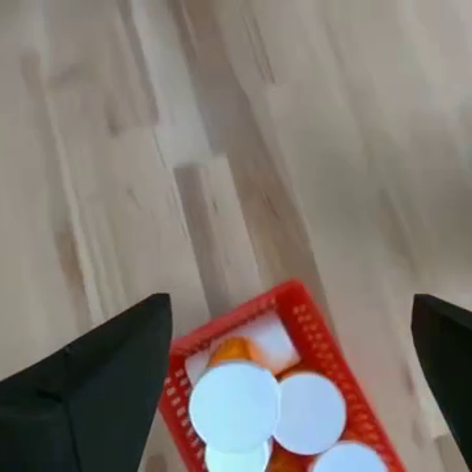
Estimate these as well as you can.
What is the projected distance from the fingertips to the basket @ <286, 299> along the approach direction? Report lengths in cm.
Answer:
About 14.9 centimetres, forward only.
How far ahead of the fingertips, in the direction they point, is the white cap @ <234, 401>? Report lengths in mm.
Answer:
About 71 millimetres, forward only.
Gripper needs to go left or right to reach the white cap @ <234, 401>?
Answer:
I'd say left.
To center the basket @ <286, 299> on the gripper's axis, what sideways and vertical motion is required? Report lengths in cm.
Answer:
The in-plane displacement from the gripper axis to the basket @ <286, 299> amounts to 0.8 centimetres right and 7.9 centimetres down.
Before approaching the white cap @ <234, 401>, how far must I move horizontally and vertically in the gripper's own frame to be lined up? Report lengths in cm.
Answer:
It's 2.2 centimetres left and 9.3 centimetres down in the gripper's frame.
